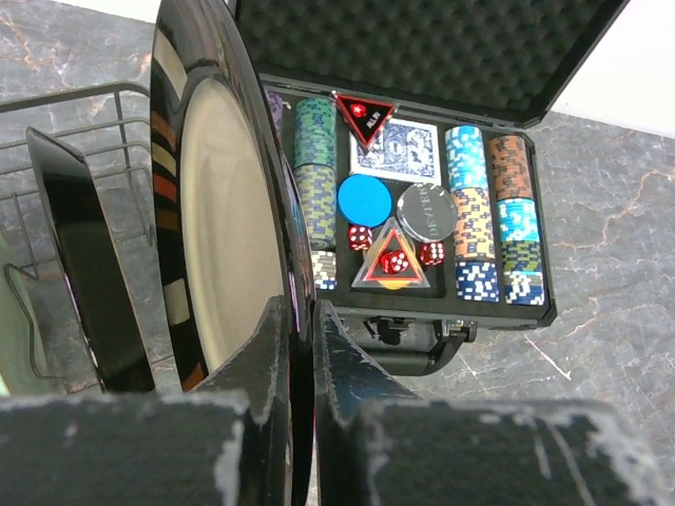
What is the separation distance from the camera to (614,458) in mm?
33

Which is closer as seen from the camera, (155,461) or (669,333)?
(155,461)

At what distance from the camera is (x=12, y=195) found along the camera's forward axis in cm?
36.5

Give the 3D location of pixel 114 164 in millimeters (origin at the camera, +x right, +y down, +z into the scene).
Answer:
(-207, -82, 411)

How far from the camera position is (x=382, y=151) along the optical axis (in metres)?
0.429

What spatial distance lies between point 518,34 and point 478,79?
0.170ft

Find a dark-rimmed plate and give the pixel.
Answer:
(224, 210)

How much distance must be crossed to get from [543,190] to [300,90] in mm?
321

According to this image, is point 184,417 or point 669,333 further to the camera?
point 669,333

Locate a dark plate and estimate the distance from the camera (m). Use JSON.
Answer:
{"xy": [87, 274], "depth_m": 0.200}

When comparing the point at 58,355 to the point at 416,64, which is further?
the point at 416,64

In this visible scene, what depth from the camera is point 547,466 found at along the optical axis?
0.106 feet

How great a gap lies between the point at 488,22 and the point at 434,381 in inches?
13.41

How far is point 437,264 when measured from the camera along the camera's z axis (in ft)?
1.398

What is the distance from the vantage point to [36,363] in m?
0.280

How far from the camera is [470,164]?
44.4cm

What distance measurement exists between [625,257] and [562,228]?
0.093 m

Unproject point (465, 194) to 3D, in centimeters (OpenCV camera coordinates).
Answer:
(12.0, -5.5, 43.5)

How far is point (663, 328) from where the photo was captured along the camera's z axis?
1.827 ft
